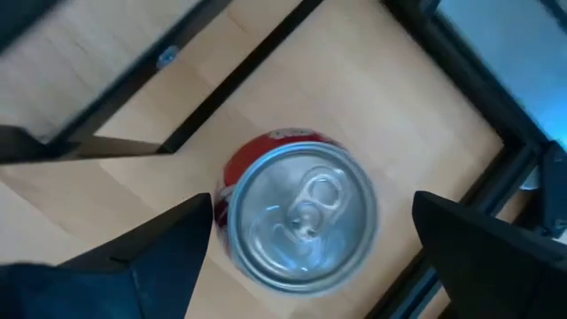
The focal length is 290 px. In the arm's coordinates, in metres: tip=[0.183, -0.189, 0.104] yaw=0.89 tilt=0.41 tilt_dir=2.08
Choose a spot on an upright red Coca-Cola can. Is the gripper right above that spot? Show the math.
Upright red Coca-Cola can: at (298, 215)
Spot straight below the gripper: (310, 207)
Offset right in the image ≈ -0.006 m
Offset up in the image ≈ -0.002 m
Image right, in the arm's axes = (cos(yaw), sin(yaw)) = (cos(0.89), sin(0.89)) = (0.629, 0.777)
Image up, in the arm's axes = (-sin(yaw), cos(yaw)) = (-0.777, 0.629)
Move = offset right × image right + offset up × image up = -0.006 × (0.629, 0.777) + (-0.002) × (-0.777, 0.629) = (-0.002, -0.006) m
Target = tip + move = (0.183, -0.189) + (-0.002, -0.006) = (0.181, -0.195) m
Length of the move = √((-0.002)² + (-0.006)²) = 0.006 m
Lined up (within 0.02 m)? 0.006 < 0.02, so yes
